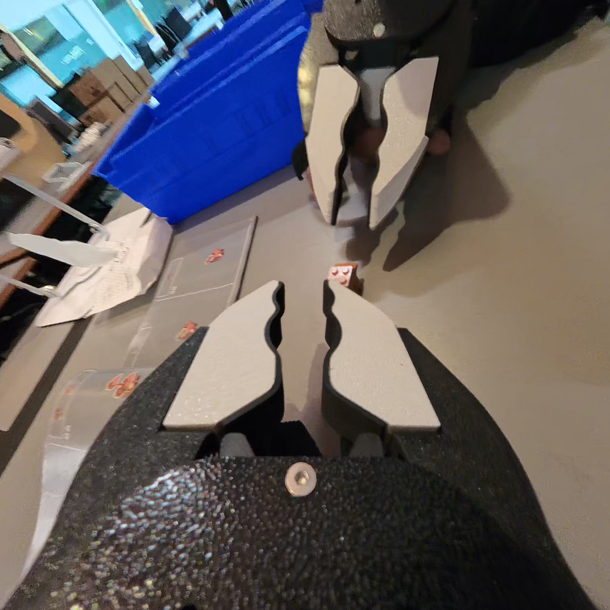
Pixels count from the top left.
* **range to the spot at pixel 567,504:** 4 inches
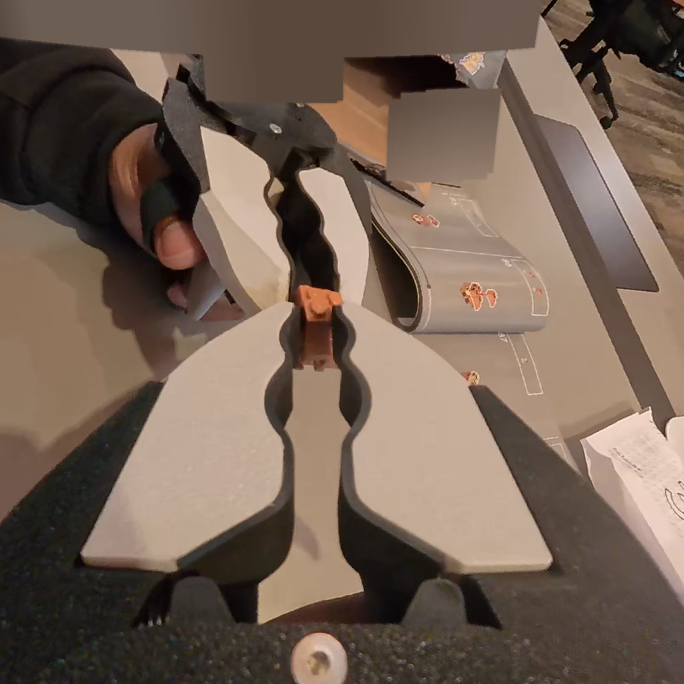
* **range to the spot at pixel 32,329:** 9 inches
